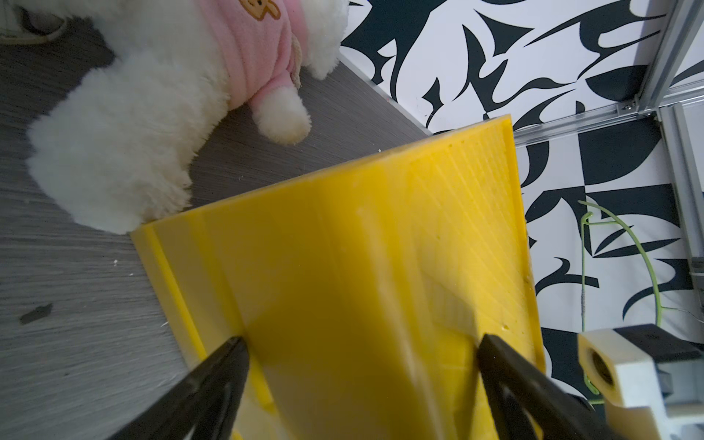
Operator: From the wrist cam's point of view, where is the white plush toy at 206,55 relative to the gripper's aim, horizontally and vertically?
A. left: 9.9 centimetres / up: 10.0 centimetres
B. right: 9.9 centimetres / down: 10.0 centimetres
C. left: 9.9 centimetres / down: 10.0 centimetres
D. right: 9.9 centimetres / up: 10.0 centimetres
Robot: A. left: 9.9 centimetres / up: 10.0 centimetres
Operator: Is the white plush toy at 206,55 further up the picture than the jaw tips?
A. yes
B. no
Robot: A. yes
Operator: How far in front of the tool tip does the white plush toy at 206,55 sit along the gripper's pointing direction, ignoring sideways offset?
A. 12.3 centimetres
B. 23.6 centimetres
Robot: A. 12.3 centimetres
